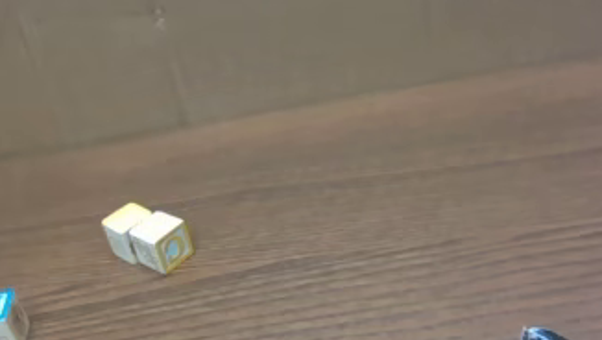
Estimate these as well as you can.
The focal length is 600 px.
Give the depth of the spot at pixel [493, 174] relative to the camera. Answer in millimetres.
453
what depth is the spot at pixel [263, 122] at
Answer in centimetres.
60.6
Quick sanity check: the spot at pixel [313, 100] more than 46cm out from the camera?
yes
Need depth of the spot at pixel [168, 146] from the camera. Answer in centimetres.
60.2
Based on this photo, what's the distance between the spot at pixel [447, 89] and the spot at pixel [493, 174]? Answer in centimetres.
16.0
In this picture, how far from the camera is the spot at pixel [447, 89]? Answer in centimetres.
59.1
